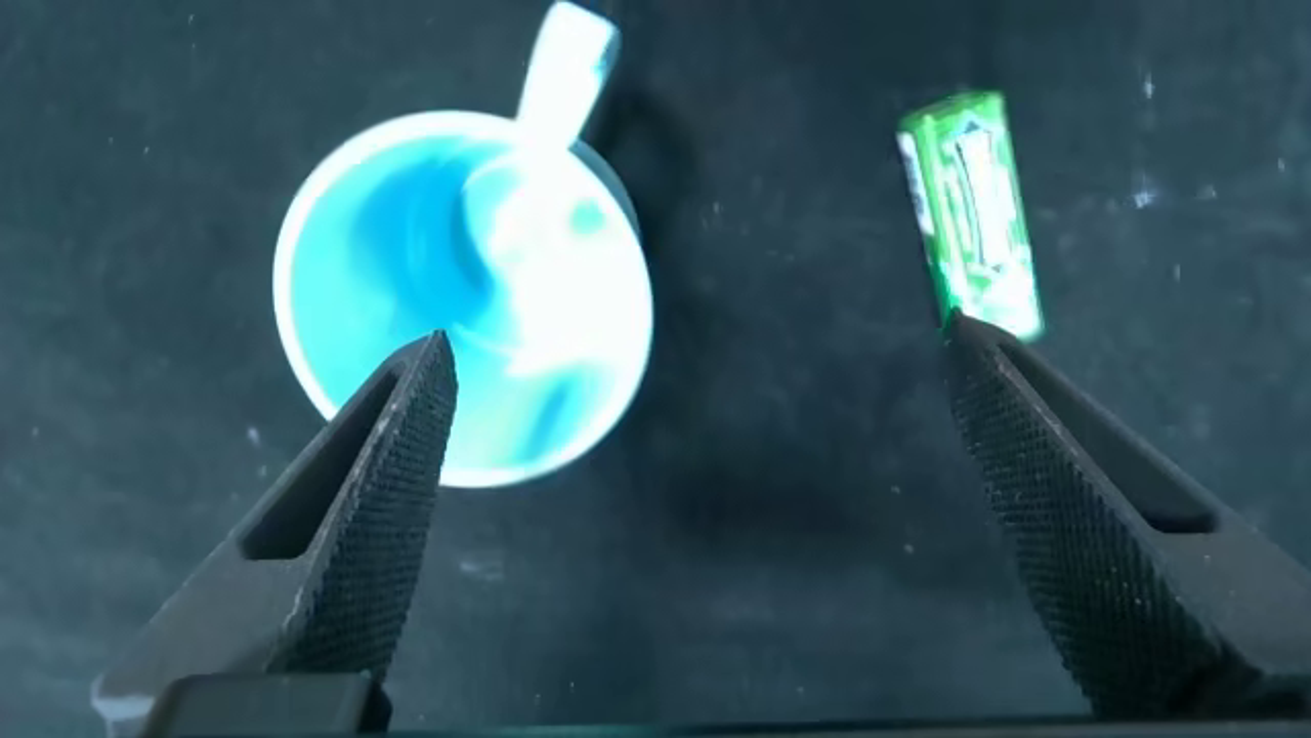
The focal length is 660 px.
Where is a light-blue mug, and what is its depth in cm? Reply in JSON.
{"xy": [461, 222], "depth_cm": 22.4}
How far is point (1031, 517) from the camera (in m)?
0.095
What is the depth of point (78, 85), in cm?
20.7
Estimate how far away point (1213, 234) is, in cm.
23.1
